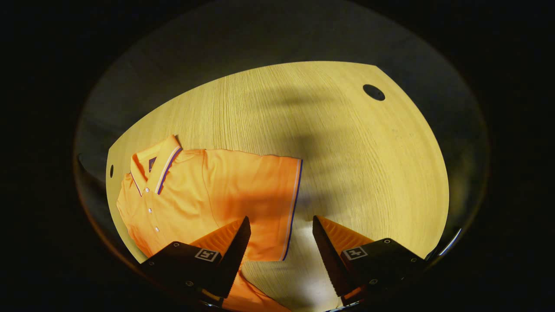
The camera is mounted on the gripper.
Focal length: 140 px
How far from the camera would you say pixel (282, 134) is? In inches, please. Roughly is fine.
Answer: 7 in
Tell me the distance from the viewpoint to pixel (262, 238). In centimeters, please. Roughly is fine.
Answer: 14 cm
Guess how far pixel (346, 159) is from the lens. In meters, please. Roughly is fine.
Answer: 0.16 m
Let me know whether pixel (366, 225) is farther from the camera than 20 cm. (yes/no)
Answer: no
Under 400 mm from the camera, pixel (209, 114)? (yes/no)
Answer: yes
